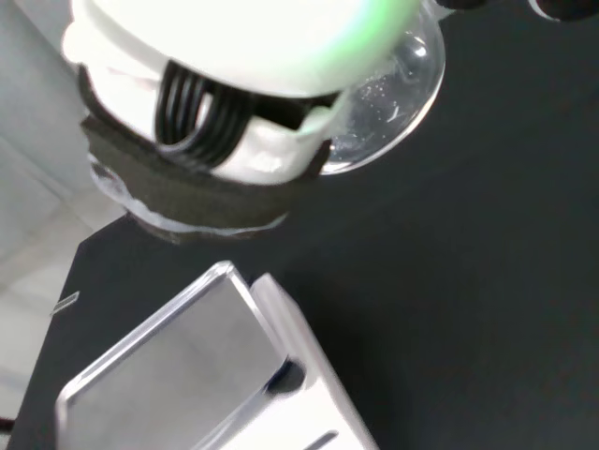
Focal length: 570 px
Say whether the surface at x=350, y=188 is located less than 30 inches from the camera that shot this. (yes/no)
Yes.
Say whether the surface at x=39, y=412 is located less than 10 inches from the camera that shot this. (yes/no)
No.
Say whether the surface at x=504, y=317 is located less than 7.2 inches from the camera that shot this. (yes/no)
No.
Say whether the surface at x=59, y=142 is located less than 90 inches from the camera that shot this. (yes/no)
Yes.
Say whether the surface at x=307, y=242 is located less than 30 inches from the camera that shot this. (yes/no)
Yes.
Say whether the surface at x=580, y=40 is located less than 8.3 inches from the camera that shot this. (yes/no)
No.
